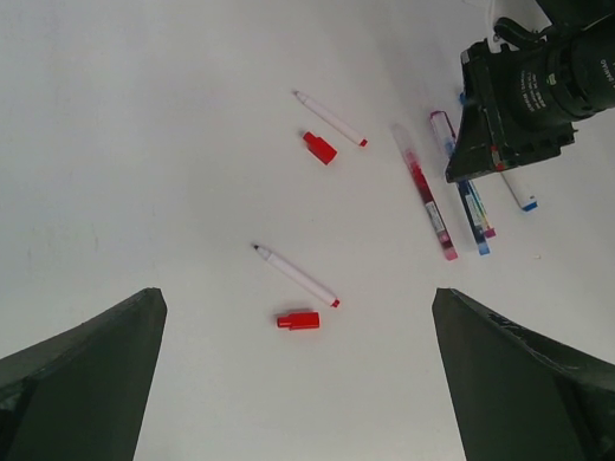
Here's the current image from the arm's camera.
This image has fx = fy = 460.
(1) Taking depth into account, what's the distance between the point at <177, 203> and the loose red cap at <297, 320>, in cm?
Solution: 14.0 centimetres
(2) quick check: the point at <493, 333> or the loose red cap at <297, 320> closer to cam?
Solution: the point at <493, 333>
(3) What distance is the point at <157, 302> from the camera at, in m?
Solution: 0.142 metres
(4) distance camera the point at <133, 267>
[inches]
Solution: 14.3 inches
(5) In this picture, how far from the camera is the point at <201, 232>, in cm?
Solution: 38.6 centimetres
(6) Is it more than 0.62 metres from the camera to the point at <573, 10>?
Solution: no
